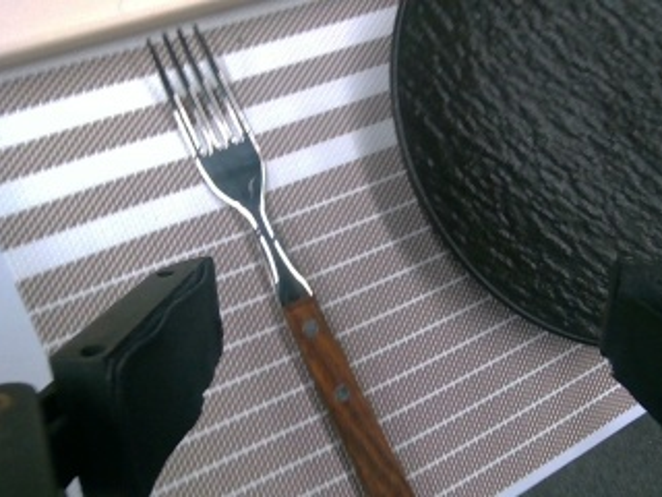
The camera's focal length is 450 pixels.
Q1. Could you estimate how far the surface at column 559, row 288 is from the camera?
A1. 177mm

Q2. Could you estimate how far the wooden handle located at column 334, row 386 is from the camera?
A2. 170mm

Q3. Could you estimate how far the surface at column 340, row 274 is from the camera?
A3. 181mm

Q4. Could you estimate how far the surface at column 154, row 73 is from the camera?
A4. 175mm

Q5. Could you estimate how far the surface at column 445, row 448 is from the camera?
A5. 182mm

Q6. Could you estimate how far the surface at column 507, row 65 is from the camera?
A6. 187mm

